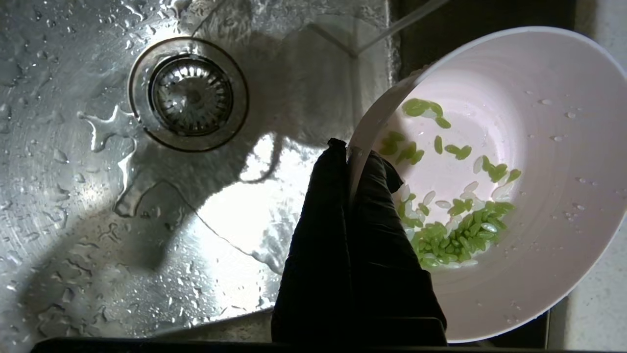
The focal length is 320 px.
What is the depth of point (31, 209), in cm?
31.5
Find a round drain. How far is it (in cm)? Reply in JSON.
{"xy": [188, 89], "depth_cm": 33.2}
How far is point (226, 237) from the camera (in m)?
0.378
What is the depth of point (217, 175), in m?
0.358
